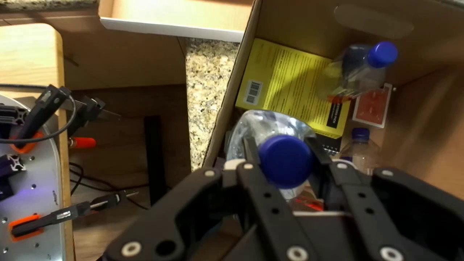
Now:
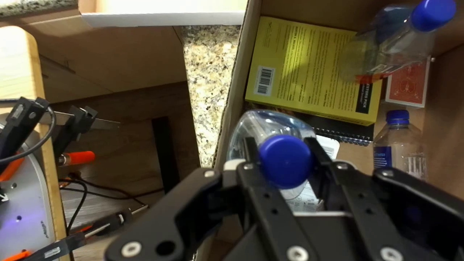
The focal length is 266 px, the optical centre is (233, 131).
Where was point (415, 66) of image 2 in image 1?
[379, 93]
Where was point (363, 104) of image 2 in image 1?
[332, 120]
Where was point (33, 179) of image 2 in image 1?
[49, 154]
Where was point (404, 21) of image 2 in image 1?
[363, 58]
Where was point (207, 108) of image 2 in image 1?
[201, 110]
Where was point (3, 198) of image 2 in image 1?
[22, 168]
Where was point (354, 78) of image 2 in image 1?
[326, 98]
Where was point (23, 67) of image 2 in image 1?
[49, 59]
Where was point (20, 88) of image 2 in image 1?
[44, 76]
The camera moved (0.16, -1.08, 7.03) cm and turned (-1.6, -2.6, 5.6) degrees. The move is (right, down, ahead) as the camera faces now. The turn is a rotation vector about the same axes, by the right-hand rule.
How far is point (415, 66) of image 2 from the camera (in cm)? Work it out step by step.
Match in image 1: (379, 93)
Lens distortion: small
Without the rotation = (379, 93) rotated by (1.6, 2.6, -5.6) degrees = (391, 69)
Shift in x = 391 - 415 = -24 px
Pixels from centre = 391 - 233 = 158 px
Depth = (focal length × move right - pixels from centre × move ahead) / shift = (266 × 0.16 - 158 × 7.03) / (-24) = (42.56 - 1110.74) / (-24) = -1068.18 / (-24) = 44.5 cm
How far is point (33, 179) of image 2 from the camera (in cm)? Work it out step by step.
Match in image 1: (49, 154)
Lens distortion: small
Without the rotation = (49, 154) rotated by (1.6, 2.6, -5.6) degrees = (69, 163)
Shift in x = 69 - 33 = 36 px
Pixels from centre = 69 - 233 = -164 px
Depth = (focal length × move right - pixels from centre × move ahead) / shift = (266 × 0.16 - (-164) × 7.03) / 36 = (42.56 - (-1152.92)) / 36 = 1195.48 / 36 = 33.2 cm
